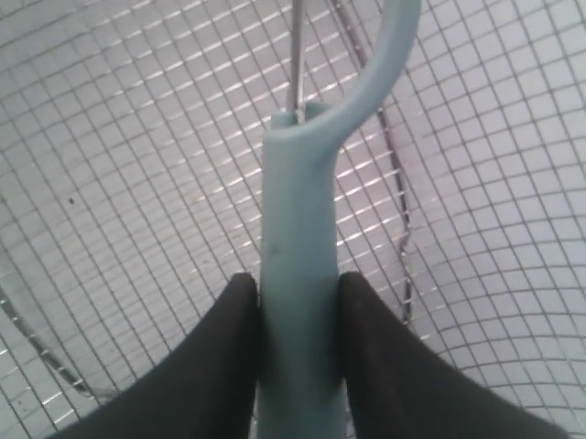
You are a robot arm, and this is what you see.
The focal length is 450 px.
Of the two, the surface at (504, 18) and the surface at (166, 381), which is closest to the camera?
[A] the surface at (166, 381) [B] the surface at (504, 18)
A
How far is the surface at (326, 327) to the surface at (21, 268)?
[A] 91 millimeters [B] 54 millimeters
A
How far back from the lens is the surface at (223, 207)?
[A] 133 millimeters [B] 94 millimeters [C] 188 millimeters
A
